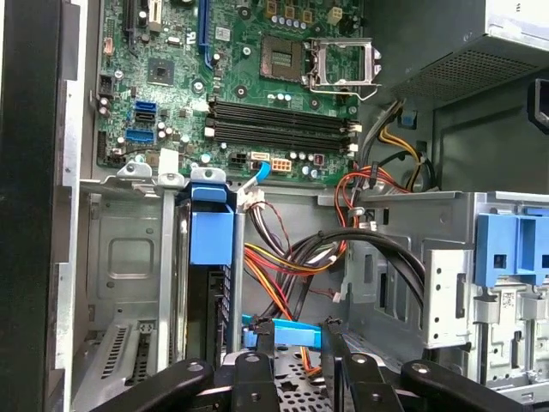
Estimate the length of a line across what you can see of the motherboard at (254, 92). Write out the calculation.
Real size ≈ 24.1 cm
Edges: (97, 92), (355, 92)
Size in the image = 355 - 97 = 258 px
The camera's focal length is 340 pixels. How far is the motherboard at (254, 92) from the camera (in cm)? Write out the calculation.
Depth = focal length · real size / size in the image = 340 · 24.1 / 258 = 31.8 cm
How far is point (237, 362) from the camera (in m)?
0.108
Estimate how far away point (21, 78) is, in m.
0.132
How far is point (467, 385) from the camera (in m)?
0.098
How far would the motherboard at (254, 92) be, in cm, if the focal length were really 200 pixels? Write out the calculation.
Depth = focal length · real size / size in the image = 200 · 24.1 / 258 = 18.7 cm
